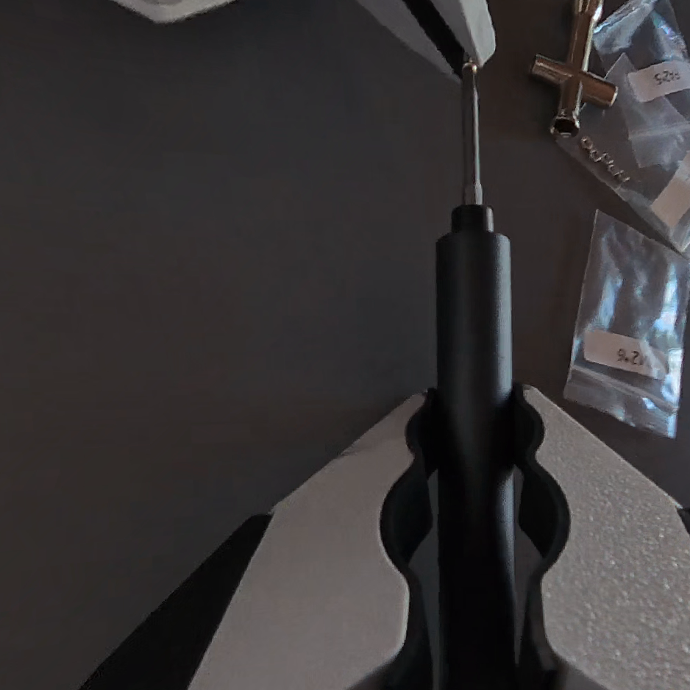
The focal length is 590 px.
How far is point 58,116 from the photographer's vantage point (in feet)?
0.51

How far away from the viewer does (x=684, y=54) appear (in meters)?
0.20

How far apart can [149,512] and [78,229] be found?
62 millimetres

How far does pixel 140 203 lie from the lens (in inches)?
6.05

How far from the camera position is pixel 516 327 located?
0.16 meters

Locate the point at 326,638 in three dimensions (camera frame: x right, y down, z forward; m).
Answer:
(-0.002, 0.037, 0.072)

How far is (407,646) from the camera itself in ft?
0.22

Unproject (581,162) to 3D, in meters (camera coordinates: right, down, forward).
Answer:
(0.074, -0.055, 0.182)

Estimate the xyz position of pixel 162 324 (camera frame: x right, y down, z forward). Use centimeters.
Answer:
(-3.8, -0.2, 14.8)

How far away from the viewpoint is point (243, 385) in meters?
0.15

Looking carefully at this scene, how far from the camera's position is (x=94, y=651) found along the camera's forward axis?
0.418 ft

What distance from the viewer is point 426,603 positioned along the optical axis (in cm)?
14.1

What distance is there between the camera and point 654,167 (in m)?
0.18
